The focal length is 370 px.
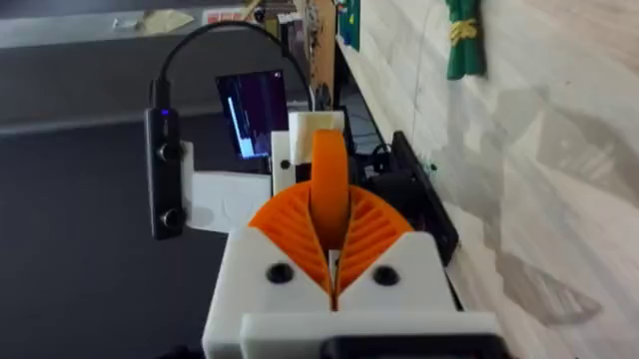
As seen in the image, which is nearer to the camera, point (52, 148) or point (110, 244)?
point (110, 244)

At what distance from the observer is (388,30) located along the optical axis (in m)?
0.540

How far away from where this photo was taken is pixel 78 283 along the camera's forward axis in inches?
104.37

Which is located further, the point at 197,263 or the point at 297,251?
the point at 197,263

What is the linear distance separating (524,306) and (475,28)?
9.57 inches

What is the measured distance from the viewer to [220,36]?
3210 millimetres

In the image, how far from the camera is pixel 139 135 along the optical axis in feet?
11.854

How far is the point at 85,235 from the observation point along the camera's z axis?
289.1 cm

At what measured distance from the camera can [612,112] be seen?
0.207 meters

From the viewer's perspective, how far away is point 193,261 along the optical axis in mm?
2846

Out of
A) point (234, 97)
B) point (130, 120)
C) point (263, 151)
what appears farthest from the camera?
point (130, 120)

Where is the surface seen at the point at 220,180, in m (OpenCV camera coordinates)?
(-0.095, 0.006, 0.334)

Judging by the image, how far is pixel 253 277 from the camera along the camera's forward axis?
0.136 m

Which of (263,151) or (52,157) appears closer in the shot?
(263,151)

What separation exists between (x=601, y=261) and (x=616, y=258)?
1.2cm

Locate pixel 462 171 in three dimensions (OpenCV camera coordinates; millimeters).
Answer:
(145, -3, 382)

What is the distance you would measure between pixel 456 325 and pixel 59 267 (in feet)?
10.978

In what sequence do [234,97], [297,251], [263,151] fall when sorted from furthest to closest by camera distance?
[263,151] > [234,97] > [297,251]

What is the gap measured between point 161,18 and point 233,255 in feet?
11.903

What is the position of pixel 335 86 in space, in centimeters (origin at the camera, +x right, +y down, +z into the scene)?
(5.3, -38.0, 157.6)

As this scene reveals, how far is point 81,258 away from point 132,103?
1.521 metres

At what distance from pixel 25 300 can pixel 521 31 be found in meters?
3.329

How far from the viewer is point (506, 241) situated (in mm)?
323
